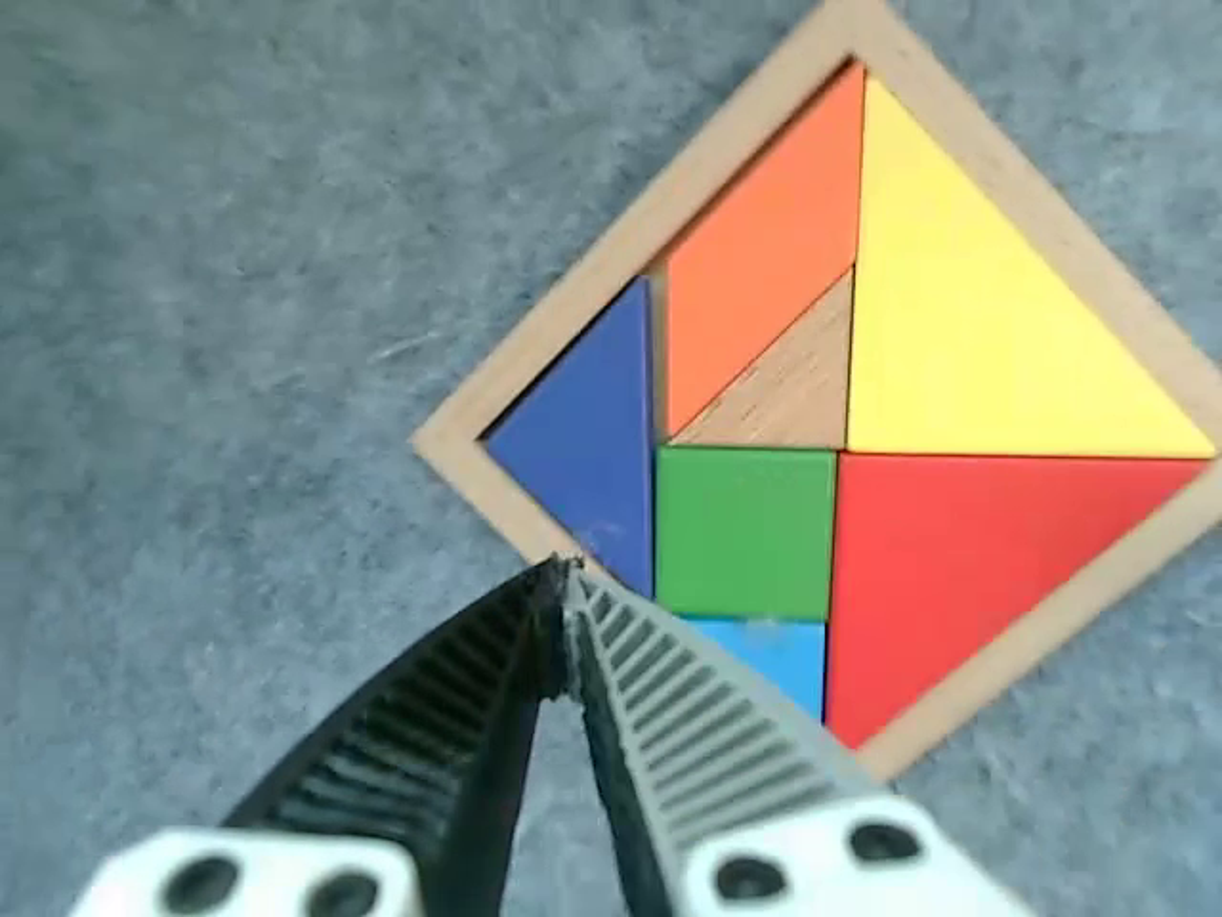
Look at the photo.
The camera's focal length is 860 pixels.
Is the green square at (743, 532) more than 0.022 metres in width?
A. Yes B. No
A. Yes

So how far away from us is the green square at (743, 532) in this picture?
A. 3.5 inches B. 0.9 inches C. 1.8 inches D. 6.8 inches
D. 6.8 inches

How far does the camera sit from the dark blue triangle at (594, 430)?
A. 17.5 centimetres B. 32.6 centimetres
A. 17.5 centimetres

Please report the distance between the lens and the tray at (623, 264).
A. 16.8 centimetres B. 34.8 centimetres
A. 16.8 centimetres

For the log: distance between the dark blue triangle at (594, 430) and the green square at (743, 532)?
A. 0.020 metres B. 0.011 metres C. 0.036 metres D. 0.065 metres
C. 0.036 metres

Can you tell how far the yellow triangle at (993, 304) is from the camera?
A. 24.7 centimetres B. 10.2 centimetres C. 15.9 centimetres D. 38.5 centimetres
C. 15.9 centimetres

